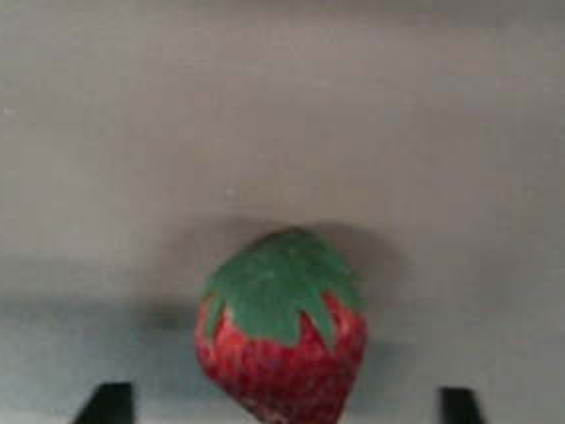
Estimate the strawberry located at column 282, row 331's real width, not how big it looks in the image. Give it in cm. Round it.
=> 3 centimetres
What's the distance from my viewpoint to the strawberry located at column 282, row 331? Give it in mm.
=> 128 millimetres
